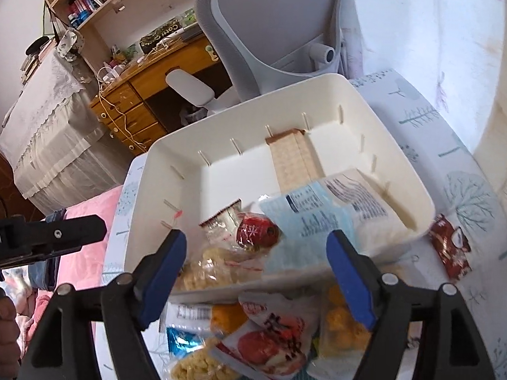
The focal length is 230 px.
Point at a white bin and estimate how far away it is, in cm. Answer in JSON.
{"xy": [355, 129], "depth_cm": 30.1}
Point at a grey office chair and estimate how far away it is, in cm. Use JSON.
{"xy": [274, 15], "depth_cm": 42.0}
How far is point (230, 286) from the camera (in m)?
0.16
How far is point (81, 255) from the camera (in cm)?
59.1
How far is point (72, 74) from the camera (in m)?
0.99
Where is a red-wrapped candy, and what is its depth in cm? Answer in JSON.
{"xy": [255, 232], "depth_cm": 23.7}
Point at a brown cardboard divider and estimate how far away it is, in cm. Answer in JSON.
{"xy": [293, 161], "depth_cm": 31.8}
